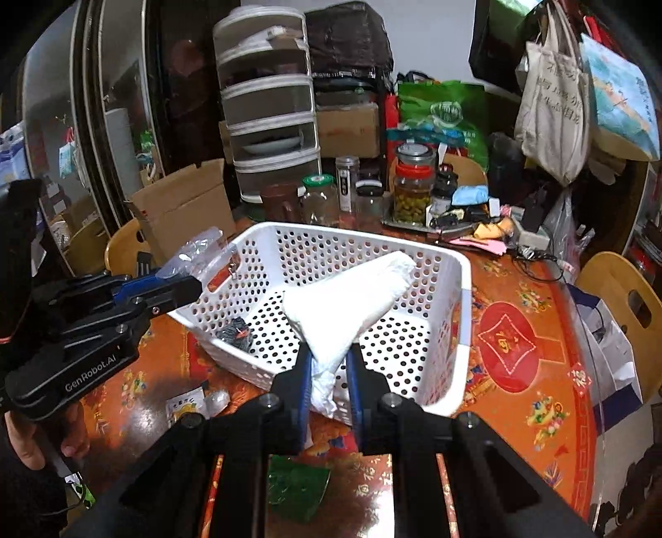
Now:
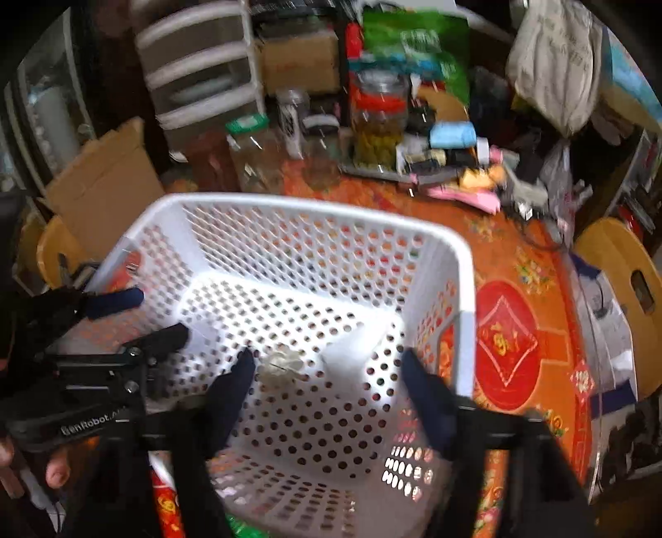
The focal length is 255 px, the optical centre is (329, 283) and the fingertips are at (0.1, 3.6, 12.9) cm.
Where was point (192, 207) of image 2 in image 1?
[284, 231]
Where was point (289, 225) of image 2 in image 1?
[355, 249]
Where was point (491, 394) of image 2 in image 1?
[497, 379]
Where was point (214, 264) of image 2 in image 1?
[288, 279]
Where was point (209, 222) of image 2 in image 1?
[294, 244]
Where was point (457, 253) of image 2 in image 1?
[461, 263]
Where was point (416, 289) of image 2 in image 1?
[437, 295]
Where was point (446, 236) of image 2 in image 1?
[455, 255]
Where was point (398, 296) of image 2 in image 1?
[425, 303]
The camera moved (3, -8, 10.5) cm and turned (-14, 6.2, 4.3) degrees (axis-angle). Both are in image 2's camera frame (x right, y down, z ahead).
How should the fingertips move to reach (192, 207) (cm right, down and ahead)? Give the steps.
Same point in image 1: (284, 231)
Lens distortion: too large to triangulate
Depth by eye ≈ 24.2 cm
Right of the camera ≈ -15.1 cm
Down from the camera ≈ -8.4 cm
From the fingertips = (right, down, depth) - fingertips = (-15.1, -8.4, 24.2) - (0.1, 3.6, 12.9) = (-15.2, -12.0, 11.3) cm
Between the fingers? no
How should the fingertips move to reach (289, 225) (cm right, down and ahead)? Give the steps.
Same point in image 1: (355, 249)
Lens distortion: small
Without the rotation = (355, 249) rotated by (14, -6.2, -4.3) degrees = (323, 181)
Shift in y = 181 - 225 = -44 px
Pixels from centre = 181 - 283 = -102 px
Depth = (focal length · move down - pixels from centre · move ahead) / shift = (255 · (-8) - (-102) · 10.5) / (-44) = (-2040 - (-1071)) / (-44) = -969 / (-44) = 22.0 cm
Right of the camera = (x - centre x) · depth / focal length = (289 - 329) · 22.0 / 255 = -3.5 cm
Down from the camera = (y - centre y) · depth / focal length = (225 - 283) · 22.0 / 255 = -5.0 cm
From the fingertips = (right, down, depth) - fingertips = (-3.5, -5.0, 22.0) - (0.1, 3.6, 12.9) = (-3.6, -8.6, 9.1) cm
Between the fingers? no
